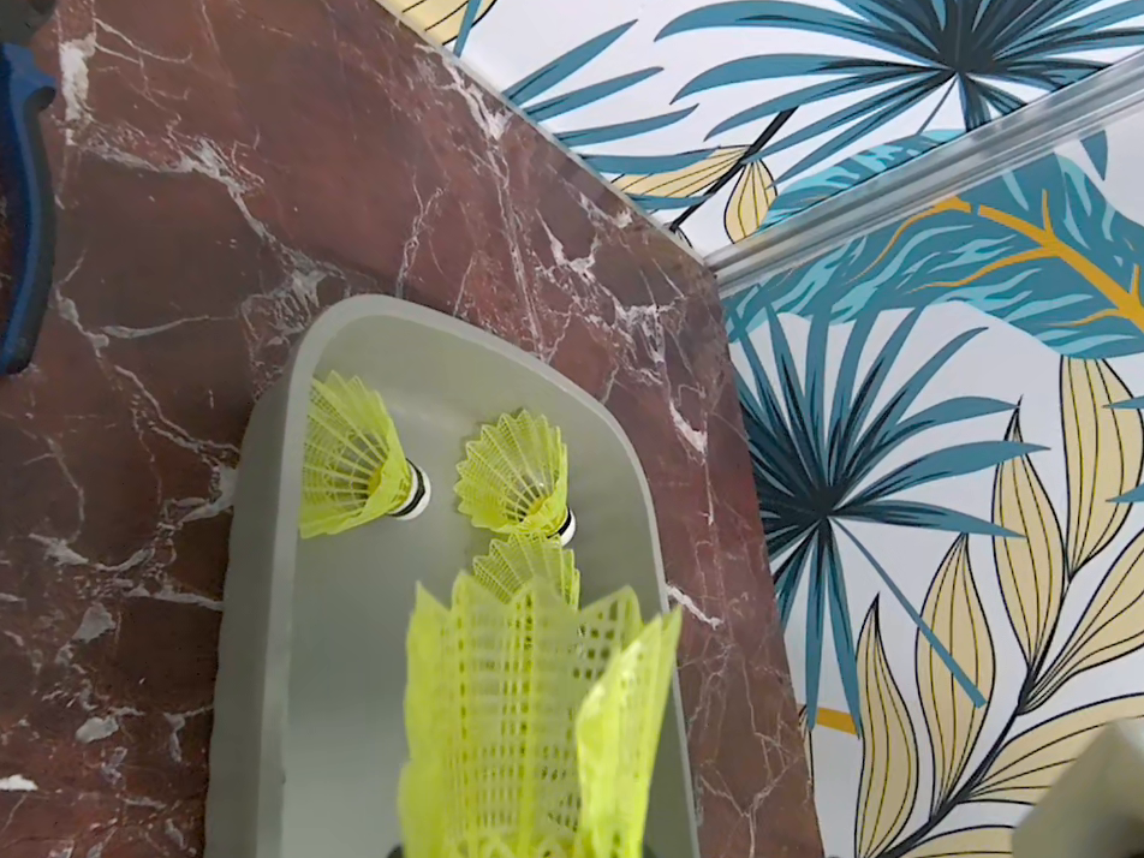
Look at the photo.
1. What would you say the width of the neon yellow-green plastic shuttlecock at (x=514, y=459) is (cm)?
6.0
